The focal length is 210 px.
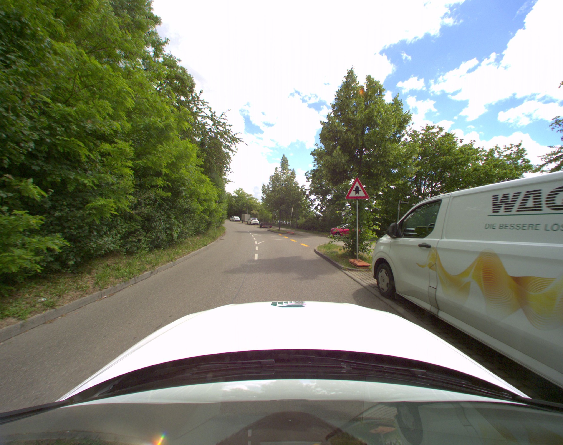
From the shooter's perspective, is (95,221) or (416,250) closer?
(416,250)

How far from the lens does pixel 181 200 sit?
27.2ft

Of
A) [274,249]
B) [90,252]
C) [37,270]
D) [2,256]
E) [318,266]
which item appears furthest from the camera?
[274,249]

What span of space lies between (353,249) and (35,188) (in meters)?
8.48

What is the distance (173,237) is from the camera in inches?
342

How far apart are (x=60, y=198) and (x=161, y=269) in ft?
10.7

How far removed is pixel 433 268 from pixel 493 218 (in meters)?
0.95

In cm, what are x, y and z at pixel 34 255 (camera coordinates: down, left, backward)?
(48, 351, -294)

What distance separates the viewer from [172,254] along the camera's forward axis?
7684mm

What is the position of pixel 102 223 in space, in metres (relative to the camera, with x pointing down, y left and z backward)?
(0.05, 3.97, -4.58)

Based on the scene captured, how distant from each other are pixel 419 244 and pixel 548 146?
720 inches

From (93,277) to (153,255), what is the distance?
2.38 meters

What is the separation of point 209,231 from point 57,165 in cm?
1133

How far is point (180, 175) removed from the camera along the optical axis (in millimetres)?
7098

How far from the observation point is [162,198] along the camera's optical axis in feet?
23.3

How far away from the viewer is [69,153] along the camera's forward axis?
3.61 m

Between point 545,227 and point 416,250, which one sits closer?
point 545,227

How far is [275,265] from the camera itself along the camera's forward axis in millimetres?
7323

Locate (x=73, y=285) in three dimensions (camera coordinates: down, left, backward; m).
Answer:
(1.18, 3.95, -3.92)

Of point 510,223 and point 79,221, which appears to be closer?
point 510,223

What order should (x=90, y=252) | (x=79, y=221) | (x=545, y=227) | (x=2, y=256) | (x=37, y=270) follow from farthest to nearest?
1. (x=90, y=252)
2. (x=79, y=221)
3. (x=37, y=270)
4. (x=2, y=256)
5. (x=545, y=227)

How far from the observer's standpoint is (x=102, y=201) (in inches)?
160

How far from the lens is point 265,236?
19.4m
